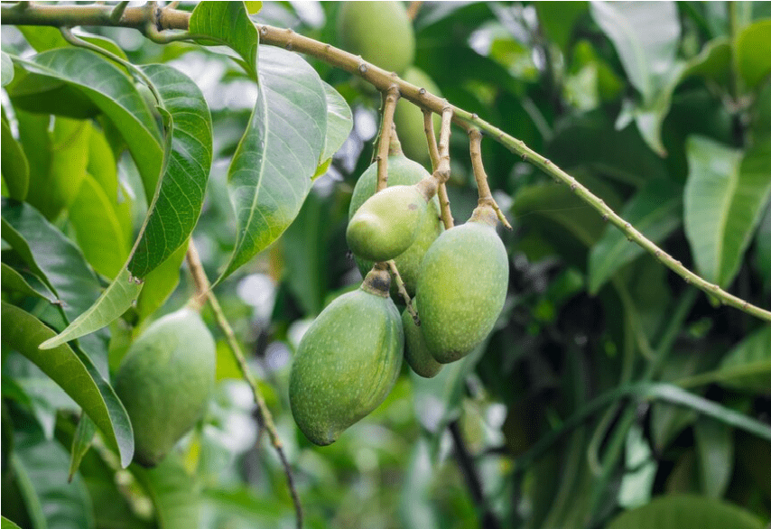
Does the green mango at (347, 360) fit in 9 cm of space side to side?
Yes.

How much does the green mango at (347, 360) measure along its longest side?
Roughly 8.6 cm.

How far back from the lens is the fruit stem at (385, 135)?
Roughly 61.8 cm.

